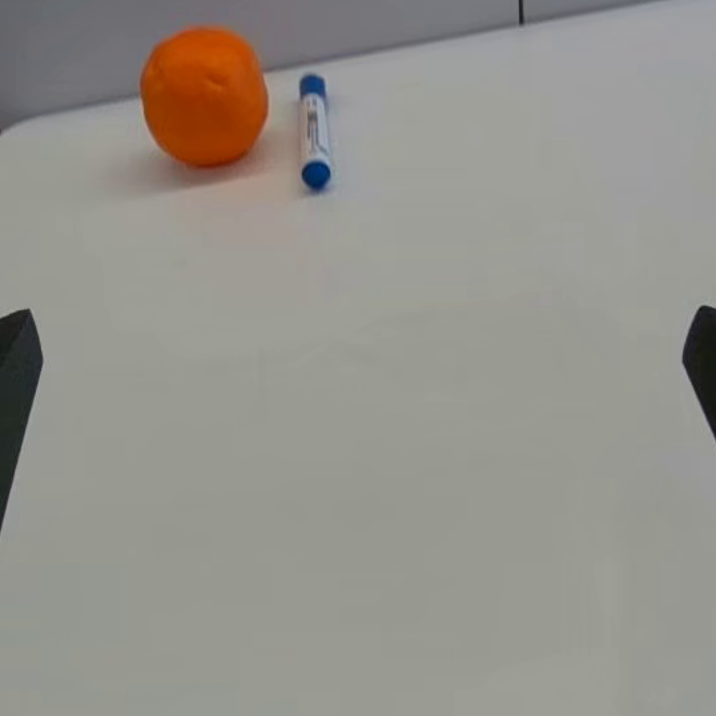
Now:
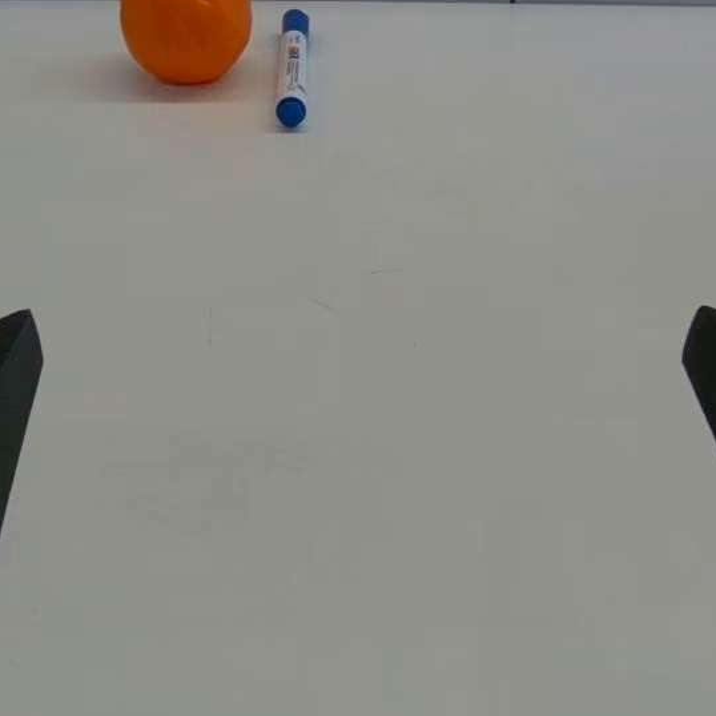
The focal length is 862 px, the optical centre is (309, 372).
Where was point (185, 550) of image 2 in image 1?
[255, 623]
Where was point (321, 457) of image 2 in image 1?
[376, 513]
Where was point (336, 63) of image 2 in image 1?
[356, 120]
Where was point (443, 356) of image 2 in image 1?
[487, 393]
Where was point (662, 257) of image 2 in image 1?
[700, 258]
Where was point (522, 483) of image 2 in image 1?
[579, 512]
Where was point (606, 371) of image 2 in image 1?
[653, 385]
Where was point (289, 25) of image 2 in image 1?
[306, 90]
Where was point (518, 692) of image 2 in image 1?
out of view
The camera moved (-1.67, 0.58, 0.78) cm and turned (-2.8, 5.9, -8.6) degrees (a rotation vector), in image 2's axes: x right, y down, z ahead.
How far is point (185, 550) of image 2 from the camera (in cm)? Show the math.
Match in image 1: (255, 623)
Lens distortion: small
Corrected for the turn = (255, 623) rotated by (2.8, -5.9, 8.6) degrees = (133, 564)
Parallax in x = 133 − 185 = -52 px
Pixels from centre = 133 − 309 = -176 px
Depth = (focal length × move right − pixels from centre × move ahead) ÷ parallax = (862 × (-1.67) − (-176) × 0.78) ÷ (-52) = (-1439.54 − (-137.28)) ÷ (-52) = -1302.26 ÷ (-52) = 25.0 cm
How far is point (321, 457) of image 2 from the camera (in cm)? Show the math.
Match in image 1: (376, 513)
Lens distortion: small
Corrected for the turn = (376, 513) rotated by (2.8, -5.9, 8.6) degrees = (269, 472)
Parallax in x = 269 − 321 = -52 px
Pixels from centre = 269 − 309 = -40 px
Depth = (focal length × move right − pixels from centre × move ahead) ÷ parallax = (862 × (-1.67) − (-40) × 0.78) ÷ (-52) = (-1439.54 − (-31.2)) ÷ (-52) = -1408.34 ÷ (-52) = 27.1 cm
